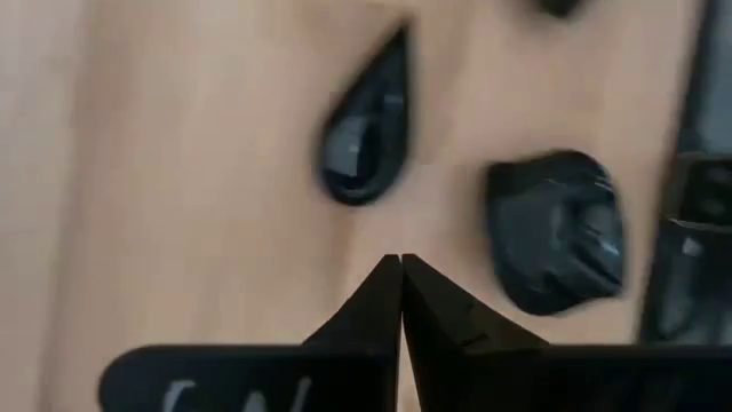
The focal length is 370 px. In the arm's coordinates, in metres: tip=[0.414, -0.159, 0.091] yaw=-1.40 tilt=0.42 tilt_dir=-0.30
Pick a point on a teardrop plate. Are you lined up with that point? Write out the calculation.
Teardrop plate: at (366, 132)
Spot straight below the gripper: (354, 248)
Gap right in the image ≈ 0.003 m
Gap up in the image ≈ 0.059 m
Image right, in the arm's axes = (cos(yaw), sin(yaw)) = (cos(-1.40), sin(-1.40)) = (0.170, -0.985)
Image up, in the arm's axes = (-sin(yaw), cos(yaw)) = (0.985, 0.170)
Move = gap right × image right + gap up × image up = 0.003 × (0.170, -0.985) + 0.059 × (0.985, 0.170) = (0.059, 0.007) m
Goal = tip + move = (0.414, -0.159) + (0.059, 0.007) = (0.473, -0.152) m
Distance to move = √(0.059² + 0.007²) = 0.059 m
Lined up (within 0.02 m)? 0.059 ≥ 0.02, so no
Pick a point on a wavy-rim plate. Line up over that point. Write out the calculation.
Wavy-rim plate: at (557, 229)
Spot straight below the gripper: (354, 248)
Gap right in the image ≈ 0.105 m
Gap up in the image ≈ 0.010 m
Image right, in the arm's axes = (cos(yaw), sin(yaw)) = (cos(-1.40), sin(-1.40)) = (0.170, -0.985)
Image up, in the arm's axes = (-sin(yaw), cos(yaw)) = (0.985, 0.170)
Move = gap right × image right + gap up × image up = 0.105 × (0.170, -0.985) + 0.010 × (0.985, 0.170) = (0.028, -0.102) m
Goal = tip + move = (0.414, -0.159) + (0.028, -0.102) = (0.442, -0.261) m
Distance to move = √(0.028² + (-0.102)²) = 0.106 m
Lined up to begin with (within 0.02 m)? 0.106 ≥ 0.02, so no
